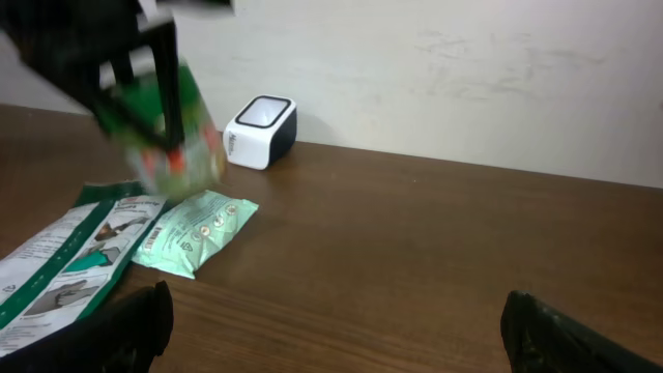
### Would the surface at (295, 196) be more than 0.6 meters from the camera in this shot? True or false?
False

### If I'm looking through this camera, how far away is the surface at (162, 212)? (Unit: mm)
Roughly 376 millimeters from the viewpoint.

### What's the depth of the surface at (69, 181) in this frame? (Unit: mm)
I'd say 494 millimeters.

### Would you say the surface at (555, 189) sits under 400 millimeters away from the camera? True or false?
False

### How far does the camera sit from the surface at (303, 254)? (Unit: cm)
Maybe 37.3 centimeters.

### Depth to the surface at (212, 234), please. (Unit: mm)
Estimated at 336 millimeters.

